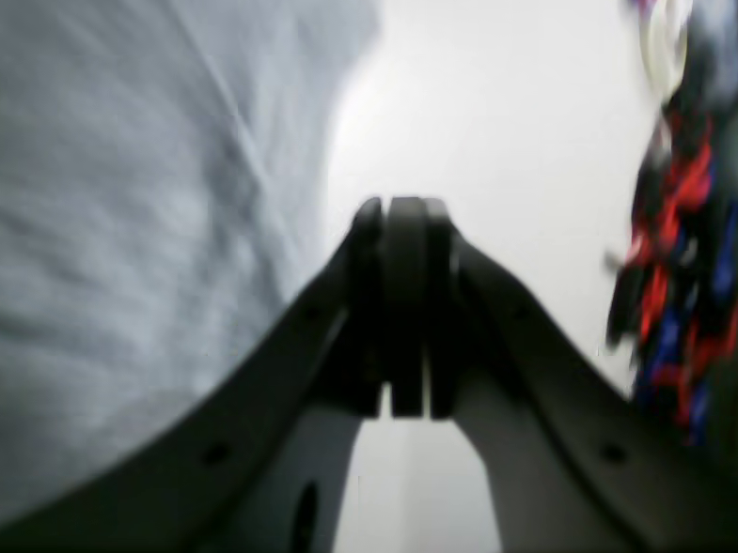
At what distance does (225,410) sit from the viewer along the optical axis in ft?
0.218

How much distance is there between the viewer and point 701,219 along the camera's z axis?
611mm

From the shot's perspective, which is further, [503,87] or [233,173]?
[503,87]

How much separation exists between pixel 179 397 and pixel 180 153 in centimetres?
8.0

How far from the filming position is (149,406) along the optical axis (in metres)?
0.169

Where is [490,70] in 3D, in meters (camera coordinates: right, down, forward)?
(0.079, -0.133, 0.327)

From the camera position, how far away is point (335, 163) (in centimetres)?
22.5

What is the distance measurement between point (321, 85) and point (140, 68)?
76 millimetres

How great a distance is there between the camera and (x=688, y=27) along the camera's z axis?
69.6 centimetres

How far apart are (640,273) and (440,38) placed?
359 millimetres

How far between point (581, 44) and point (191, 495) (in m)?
0.507

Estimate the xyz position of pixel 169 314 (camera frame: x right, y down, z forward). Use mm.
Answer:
(-63, 12, 173)

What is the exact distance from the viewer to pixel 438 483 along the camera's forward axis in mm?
286

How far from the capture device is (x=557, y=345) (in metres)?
0.074

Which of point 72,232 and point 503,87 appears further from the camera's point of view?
point 503,87

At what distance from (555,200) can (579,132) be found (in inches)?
3.49

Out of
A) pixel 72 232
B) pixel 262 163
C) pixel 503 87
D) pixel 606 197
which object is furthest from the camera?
pixel 606 197

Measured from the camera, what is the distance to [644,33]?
570mm

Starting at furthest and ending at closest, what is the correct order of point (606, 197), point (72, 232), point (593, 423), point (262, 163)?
1. point (606, 197)
2. point (262, 163)
3. point (72, 232)
4. point (593, 423)

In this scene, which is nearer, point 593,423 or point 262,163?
point 593,423

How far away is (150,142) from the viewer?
168 mm

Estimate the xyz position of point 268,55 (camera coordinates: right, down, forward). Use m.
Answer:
(-0.038, -0.084, 0.200)

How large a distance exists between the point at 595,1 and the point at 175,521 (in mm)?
566
